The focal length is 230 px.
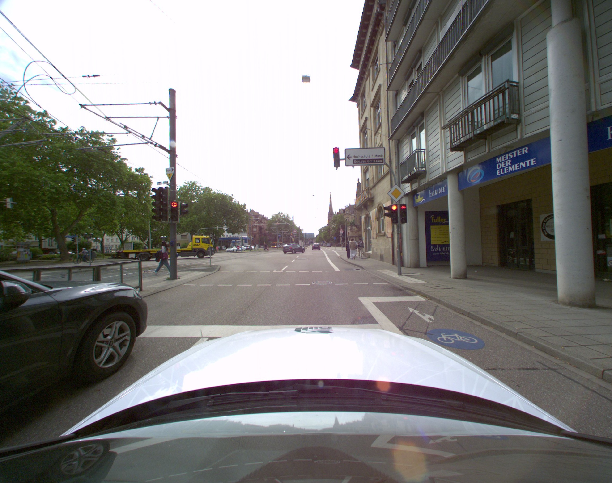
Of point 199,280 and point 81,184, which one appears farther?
point 81,184

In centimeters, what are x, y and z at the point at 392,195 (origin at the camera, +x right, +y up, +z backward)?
(361, 195, -1005)

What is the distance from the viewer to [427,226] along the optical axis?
40.2 feet

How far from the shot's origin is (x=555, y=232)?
486 cm

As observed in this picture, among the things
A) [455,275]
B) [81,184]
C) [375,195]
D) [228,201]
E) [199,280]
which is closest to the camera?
[455,275]

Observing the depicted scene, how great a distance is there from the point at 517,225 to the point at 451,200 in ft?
22.0

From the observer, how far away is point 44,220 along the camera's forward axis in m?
34.5

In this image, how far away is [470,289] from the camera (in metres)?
6.27

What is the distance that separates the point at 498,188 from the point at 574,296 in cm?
808

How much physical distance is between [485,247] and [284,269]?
10793mm

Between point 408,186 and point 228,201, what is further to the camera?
point 228,201

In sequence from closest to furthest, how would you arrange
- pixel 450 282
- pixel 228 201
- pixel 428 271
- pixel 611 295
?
1. pixel 611 295
2. pixel 450 282
3. pixel 428 271
4. pixel 228 201

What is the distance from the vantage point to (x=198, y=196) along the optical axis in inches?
2794

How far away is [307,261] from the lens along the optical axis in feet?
62.7

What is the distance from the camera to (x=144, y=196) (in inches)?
1491

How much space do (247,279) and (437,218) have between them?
10170 millimetres

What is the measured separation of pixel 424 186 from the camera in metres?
11.6

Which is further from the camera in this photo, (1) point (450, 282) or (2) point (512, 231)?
(2) point (512, 231)

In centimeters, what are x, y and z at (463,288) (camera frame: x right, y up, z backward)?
(430, -134, -643)

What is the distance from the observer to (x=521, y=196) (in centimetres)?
971

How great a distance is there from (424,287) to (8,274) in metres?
7.85

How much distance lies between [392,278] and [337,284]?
8.40 feet

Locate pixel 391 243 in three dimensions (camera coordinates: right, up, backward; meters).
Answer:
(4.91, -0.22, -13.94)
